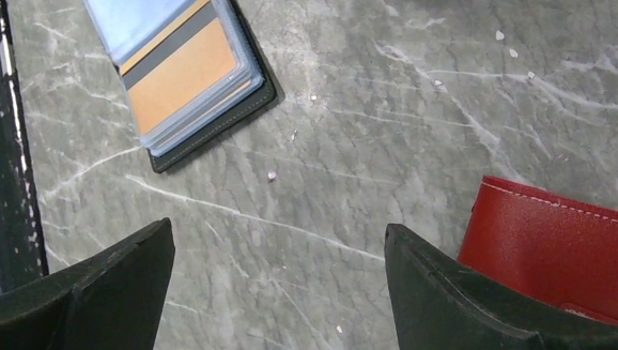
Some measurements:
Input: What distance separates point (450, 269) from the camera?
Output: Depth: 10.2cm.
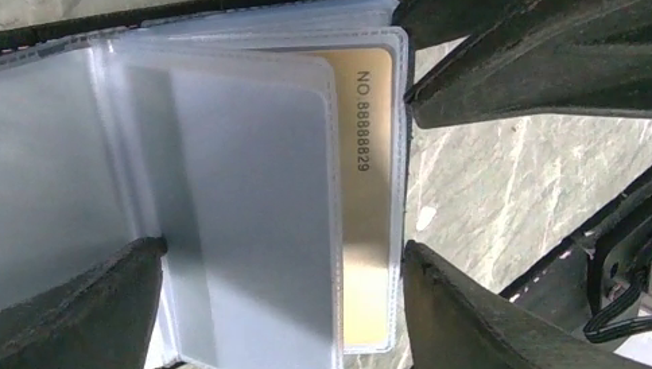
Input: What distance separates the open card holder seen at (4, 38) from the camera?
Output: Depth: 11.7cm.
